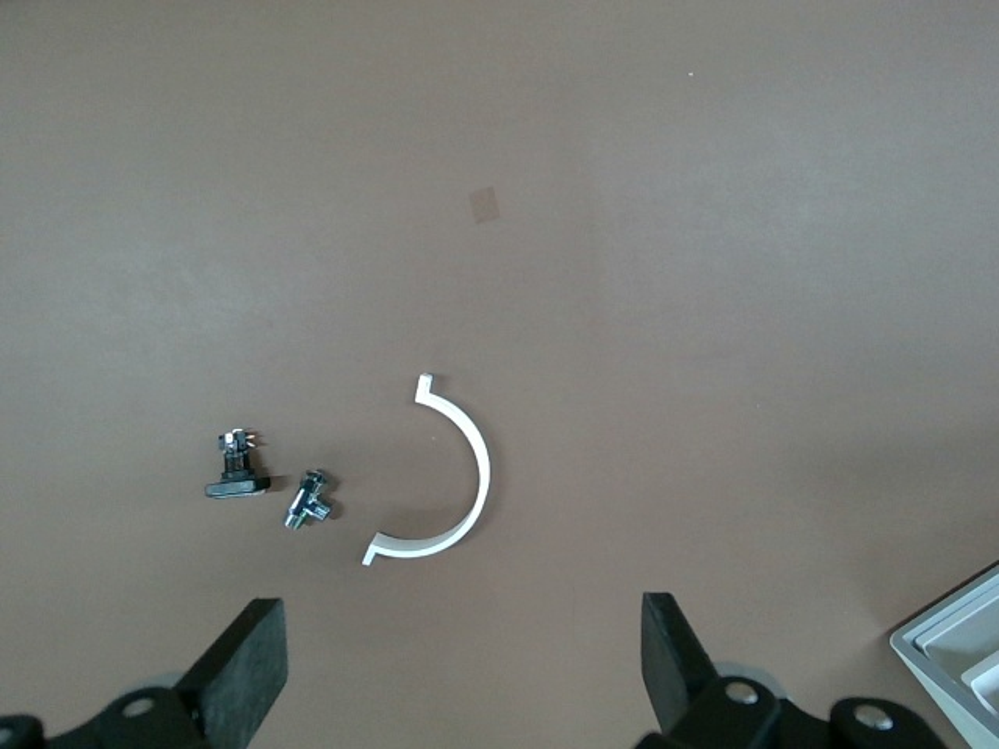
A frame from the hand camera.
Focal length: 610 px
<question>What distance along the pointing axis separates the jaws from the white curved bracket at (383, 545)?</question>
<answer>40.5 centimetres</answer>
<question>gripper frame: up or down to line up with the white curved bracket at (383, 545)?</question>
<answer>Down</answer>
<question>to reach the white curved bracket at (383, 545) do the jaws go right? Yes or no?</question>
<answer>No</answer>
